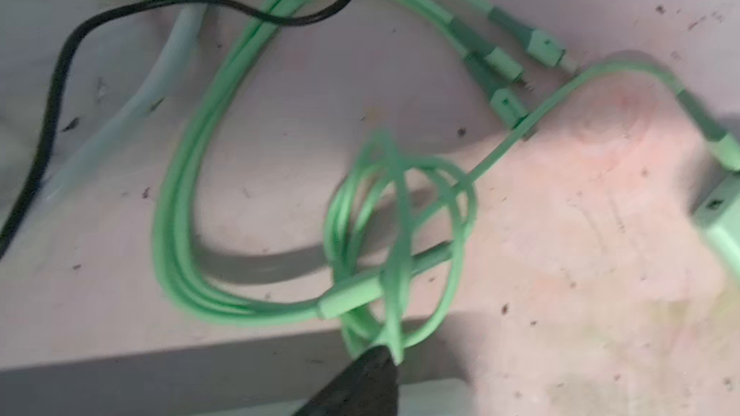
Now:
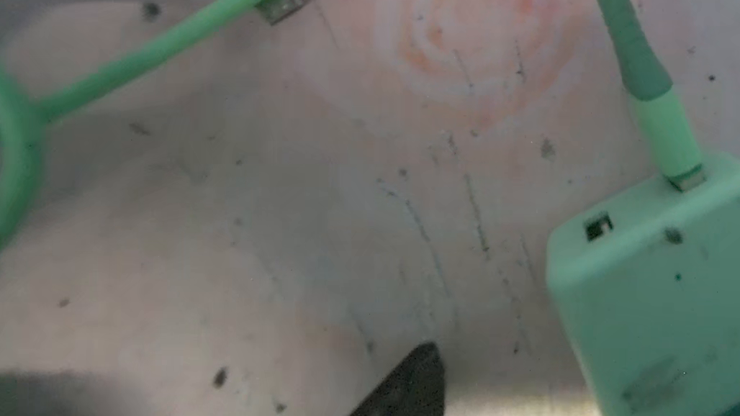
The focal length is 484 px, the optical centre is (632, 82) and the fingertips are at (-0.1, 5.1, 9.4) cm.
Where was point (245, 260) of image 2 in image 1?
[510, 247]
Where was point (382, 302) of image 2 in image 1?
[576, 261]
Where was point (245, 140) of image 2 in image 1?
[506, 188]
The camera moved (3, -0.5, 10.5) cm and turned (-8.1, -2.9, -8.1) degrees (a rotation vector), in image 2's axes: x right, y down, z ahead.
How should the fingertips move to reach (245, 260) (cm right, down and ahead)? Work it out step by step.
In image 1: (510, 247)
Lens distortion: small
Corrected for the turn = (510, 247) rotated by (8.1, 2.9, 8.1) degrees = (523, 156)
Parallax in x = 523 - 245 = 278 px
Pixels from centre = 523 - 632 = -109 px
Depth = (focal length × move right - pixels from centre × move ahead) / parallax = (484 × 3 - (-109) × 10.5) / 278 = (1452 - (-1144.5)) / 278 = 2596.5 / 278 = 9.3 cm
Right of the camera ≈ -7.4 cm
Down from the camera ≈ 3.2 cm
Offset = (right, down, depth) - fingertips = (-7.4, 3.2, 9.3) - (-0.1, 5.1, 9.4) = (-7.3, -1.9, -0.1) cm
Between the fingers? no
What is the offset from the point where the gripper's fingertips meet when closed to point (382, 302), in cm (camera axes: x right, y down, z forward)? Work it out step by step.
In image 1: (576, 261)
Lens distortion: small
Corrected for the turn = (576, 261) rotated by (8.1, 2.9, 8.1) degrees = (584, 179)
Parallax in x = 584 - 382 = 202 px
Pixels from centre = 584 - 632 = -48 px
Depth = (focal length × move right - pixels from centre × move ahead) / parallax = (484 × 3 - (-48) × 10.5) / 202 = (1452 - (-504)) / 202 = 1956 / 202 = 9.7 cm
Right of the camera ≈ -5.0 cm
Down from the camera ≈ 4.1 cm
Offset = (right, down, depth) - fingertips = (-5.0, 4.1, 9.7) - (-0.1, 5.1, 9.4) = (-4.9, -1.0, 0.3) cm
Between the fingers? maybe
